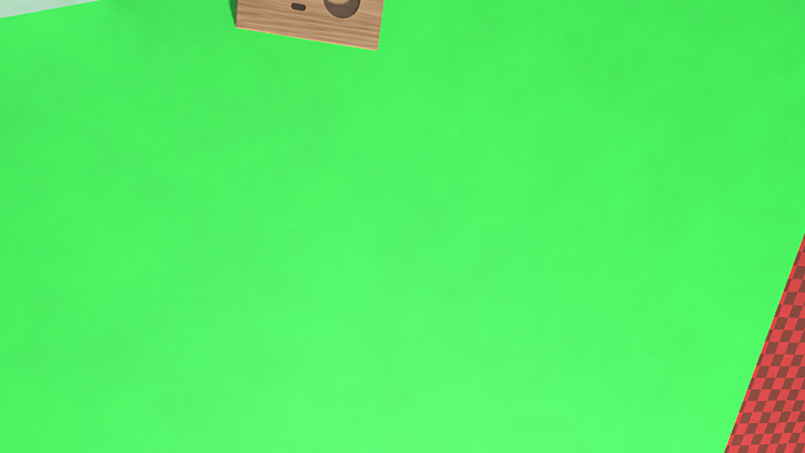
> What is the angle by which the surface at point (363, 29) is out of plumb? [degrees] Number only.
90
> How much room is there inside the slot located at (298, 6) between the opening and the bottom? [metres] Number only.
0.006
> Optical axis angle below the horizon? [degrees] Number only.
67
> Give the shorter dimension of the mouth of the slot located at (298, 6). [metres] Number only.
0.004
